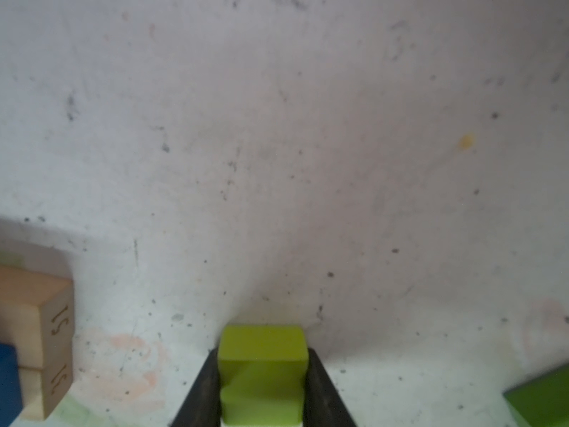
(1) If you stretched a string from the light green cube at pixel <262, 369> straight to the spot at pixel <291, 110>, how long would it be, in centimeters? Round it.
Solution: About 8 cm.
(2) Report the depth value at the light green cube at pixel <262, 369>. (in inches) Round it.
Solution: About 3 in.
